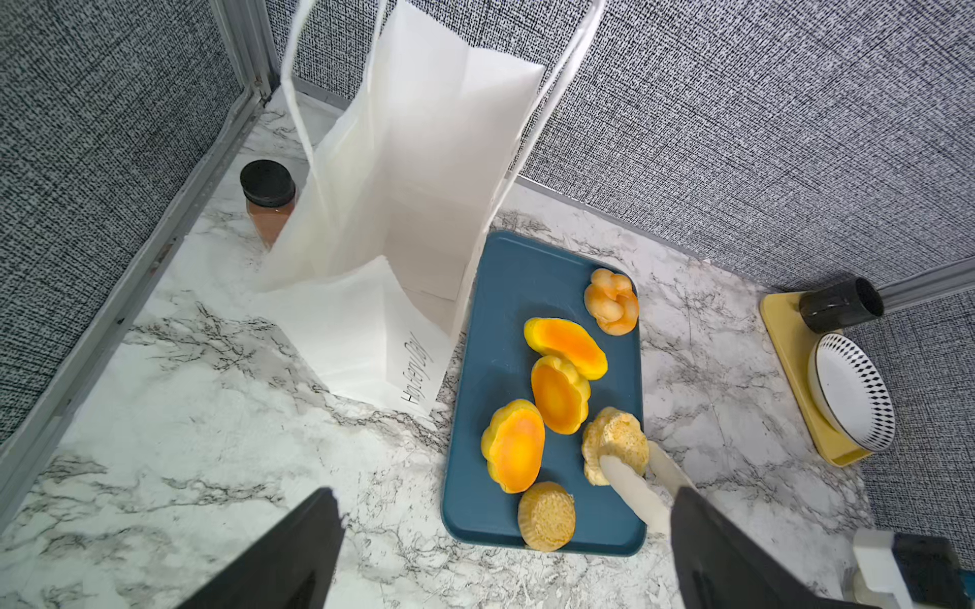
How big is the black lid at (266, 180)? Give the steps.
True size ≈ 4.6 cm
Opposite edges: (259, 159), (275, 207)
Size in the image = √((275 − 259)² + (207 − 159)²) = 51 px
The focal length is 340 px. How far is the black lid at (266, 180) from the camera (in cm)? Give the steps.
Distance = focal length × true size ÷ size in the image = 340 × 4.6 ÷ 51 = 30.7 cm
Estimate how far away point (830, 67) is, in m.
0.407
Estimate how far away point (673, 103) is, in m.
0.474
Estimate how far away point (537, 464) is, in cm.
37.4
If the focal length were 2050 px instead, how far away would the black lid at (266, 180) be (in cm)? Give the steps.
Distance = focal length × true size ÷ size in the image = 2050 × 4.6 ÷ 51 = 184.9 cm
